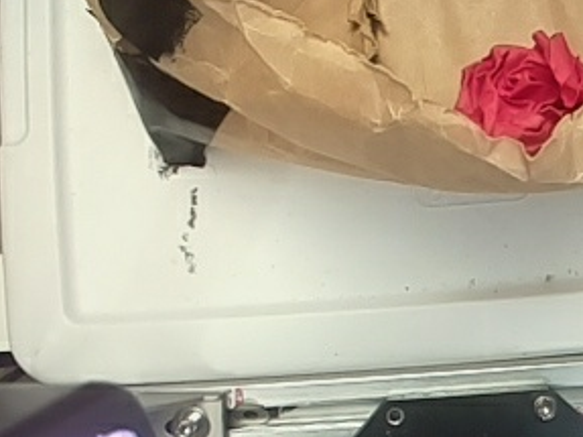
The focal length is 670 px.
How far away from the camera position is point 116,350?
0.296m

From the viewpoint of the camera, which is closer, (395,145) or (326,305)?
(395,145)

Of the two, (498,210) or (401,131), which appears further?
(498,210)

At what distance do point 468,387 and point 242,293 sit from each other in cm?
10.1

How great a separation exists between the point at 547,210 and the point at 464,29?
8.4 centimetres

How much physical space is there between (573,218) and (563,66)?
2.88 inches

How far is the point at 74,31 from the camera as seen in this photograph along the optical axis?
0.307 meters

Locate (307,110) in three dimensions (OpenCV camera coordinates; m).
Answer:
(0.004, -0.027, 0.170)

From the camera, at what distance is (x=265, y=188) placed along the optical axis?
28.8 centimetres

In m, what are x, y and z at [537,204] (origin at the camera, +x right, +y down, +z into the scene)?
(0.100, -0.005, 0.267)

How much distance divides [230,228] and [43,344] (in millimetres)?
95

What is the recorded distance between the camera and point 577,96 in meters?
0.218

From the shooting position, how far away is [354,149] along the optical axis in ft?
0.573

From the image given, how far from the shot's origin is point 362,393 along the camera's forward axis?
277 millimetres

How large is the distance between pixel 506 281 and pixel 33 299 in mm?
202

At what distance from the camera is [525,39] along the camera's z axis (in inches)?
10.54

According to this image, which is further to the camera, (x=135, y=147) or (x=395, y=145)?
(x=135, y=147)

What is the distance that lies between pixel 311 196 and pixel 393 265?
45 mm

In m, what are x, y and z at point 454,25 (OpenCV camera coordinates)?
(0.067, -0.081, 0.273)

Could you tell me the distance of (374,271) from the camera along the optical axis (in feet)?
0.913

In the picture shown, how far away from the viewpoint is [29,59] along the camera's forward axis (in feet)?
1.014
